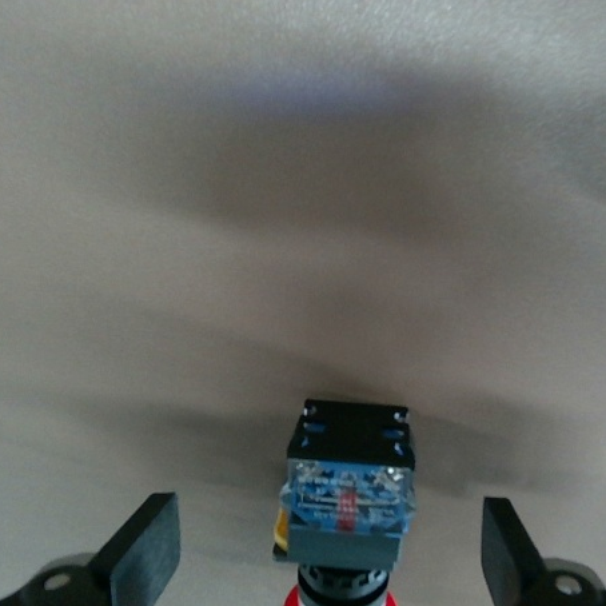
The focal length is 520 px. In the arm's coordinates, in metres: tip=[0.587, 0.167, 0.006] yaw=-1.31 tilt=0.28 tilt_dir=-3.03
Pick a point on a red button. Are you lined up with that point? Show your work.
Red button: pixel (342, 521)
Spot straight below the gripper: (335, 507)
Error right in the picture ≈ 0.003 m
Error up in the picture ≈ 0.013 m, after correcting for the viewing angle (in raw pixels, the point is below the landing spot)
Picture right, in the arm's axes = (cos(yaw), sin(yaw)) = (cos(-1.31), sin(-1.31)) = (0.258, -0.966)
Picture up, in the arm's axes = (-sin(yaw), cos(yaw)) = (0.966, 0.258)
Move = error right × picture right + error up × picture up = 0.003 × (0.258, -0.966) + 0.013 × (0.966, 0.258) = (0.013, 0.000) m
Goal = tip + move = (0.587, 0.167) + (0.013, 0.000) = (0.600, 0.167) m
Distance to move = √(0.013² + 0.000²) = 0.013 m
Lined up (within 0.02 m)? 0.013 < 0.02, so yes
